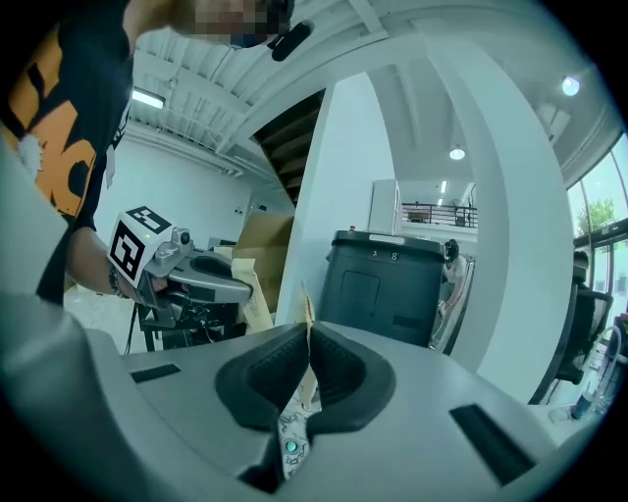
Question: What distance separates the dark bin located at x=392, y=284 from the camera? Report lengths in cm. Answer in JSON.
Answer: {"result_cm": 54}

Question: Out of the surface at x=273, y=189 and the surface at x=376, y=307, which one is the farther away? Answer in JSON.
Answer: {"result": "surface at x=273, y=189"}

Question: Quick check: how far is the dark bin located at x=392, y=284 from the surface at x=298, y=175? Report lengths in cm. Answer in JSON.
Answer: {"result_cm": 226}

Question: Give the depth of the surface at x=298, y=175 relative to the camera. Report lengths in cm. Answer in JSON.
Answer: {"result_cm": 228}

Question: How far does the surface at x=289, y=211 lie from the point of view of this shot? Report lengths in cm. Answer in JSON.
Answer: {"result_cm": 411}

